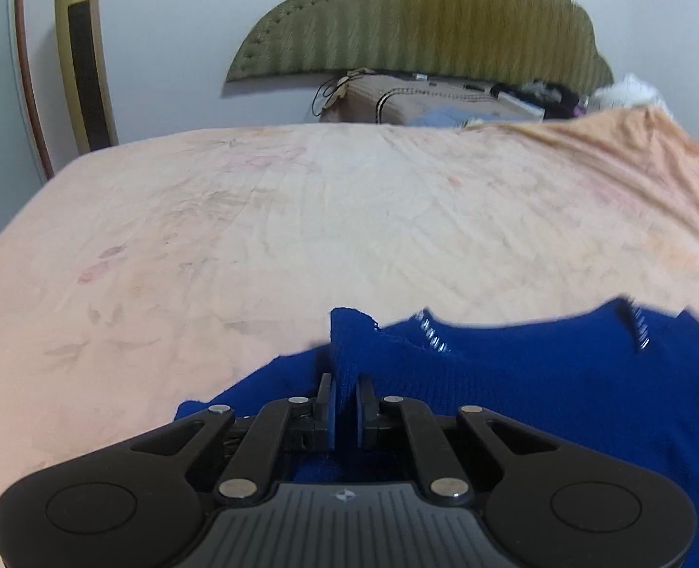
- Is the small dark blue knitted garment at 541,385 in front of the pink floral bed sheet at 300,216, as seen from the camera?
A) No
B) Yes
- B) Yes
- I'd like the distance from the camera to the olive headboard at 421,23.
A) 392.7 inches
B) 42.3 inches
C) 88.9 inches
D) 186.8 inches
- B) 42.3 inches
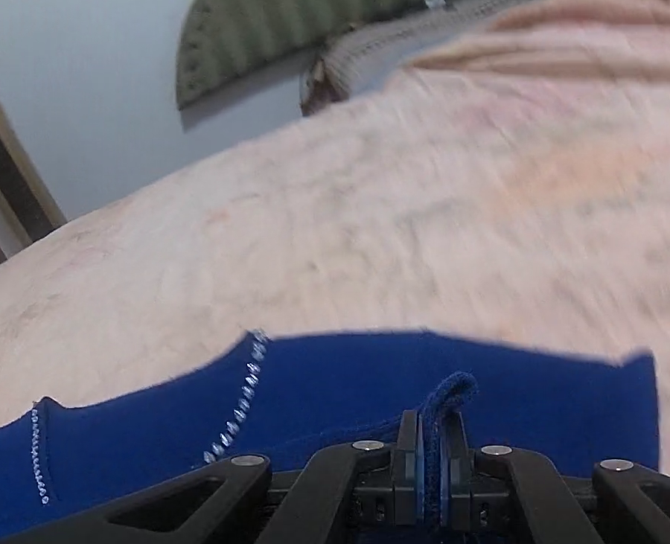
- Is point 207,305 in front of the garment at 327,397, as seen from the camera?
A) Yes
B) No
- B) No
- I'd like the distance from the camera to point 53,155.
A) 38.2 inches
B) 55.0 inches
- B) 55.0 inches
